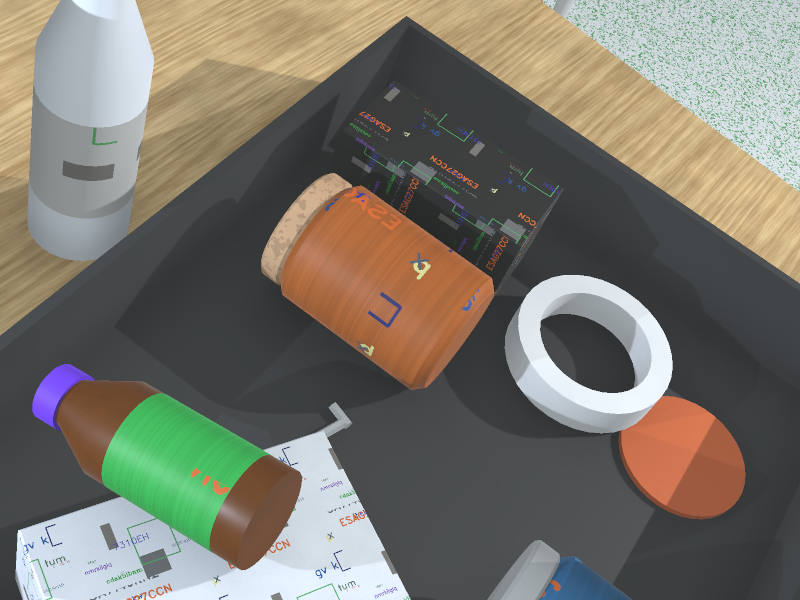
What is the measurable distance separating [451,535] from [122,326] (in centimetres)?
22.4

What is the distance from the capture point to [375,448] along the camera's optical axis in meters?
0.66

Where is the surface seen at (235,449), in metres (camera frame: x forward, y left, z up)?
(0.516, 0.075, -0.068)

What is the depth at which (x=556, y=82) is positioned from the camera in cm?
91.2

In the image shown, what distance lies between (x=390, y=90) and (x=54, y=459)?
1.017 ft

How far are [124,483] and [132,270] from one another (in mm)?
150

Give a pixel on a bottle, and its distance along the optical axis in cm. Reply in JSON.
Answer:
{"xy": [172, 462], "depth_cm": 51.0}

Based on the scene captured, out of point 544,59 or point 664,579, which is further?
point 544,59

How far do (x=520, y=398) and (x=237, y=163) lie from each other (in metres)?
0.23

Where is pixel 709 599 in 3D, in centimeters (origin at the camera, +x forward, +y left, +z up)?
(66.4, -18.1, -17.5)

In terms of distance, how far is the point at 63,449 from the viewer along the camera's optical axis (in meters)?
0.60

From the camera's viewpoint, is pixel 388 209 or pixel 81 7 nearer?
pixel 81 7

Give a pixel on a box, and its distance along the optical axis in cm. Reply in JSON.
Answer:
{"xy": [446, 179], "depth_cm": 69.8}

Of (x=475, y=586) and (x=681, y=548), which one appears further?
(x=681, y=548)

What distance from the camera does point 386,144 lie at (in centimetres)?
70.1

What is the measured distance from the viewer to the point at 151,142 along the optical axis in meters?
0.75

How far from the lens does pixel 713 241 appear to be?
74.9 cm

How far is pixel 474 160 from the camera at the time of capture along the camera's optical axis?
71.5 centimetres

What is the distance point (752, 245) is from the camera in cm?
86.3
